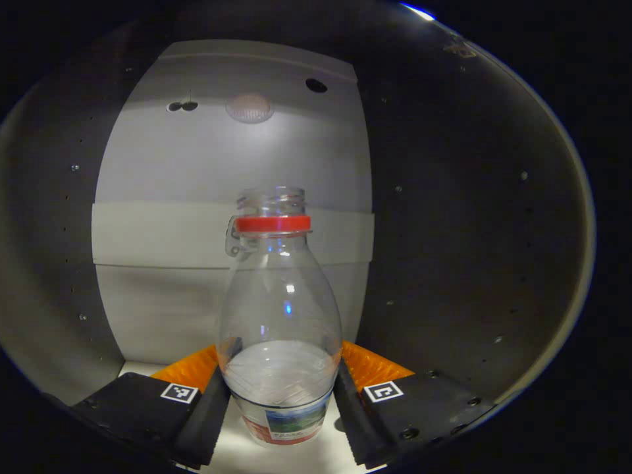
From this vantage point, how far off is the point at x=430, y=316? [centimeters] Approximately 20.5 cm
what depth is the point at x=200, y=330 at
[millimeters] Approximately 201 mm
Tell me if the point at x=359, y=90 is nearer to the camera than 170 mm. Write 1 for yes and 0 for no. 0
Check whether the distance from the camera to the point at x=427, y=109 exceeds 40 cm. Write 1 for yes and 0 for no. 0
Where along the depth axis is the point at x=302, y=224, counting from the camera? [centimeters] Approximately 8.8 cm
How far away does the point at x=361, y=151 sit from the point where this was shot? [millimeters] Approximately 298 mm
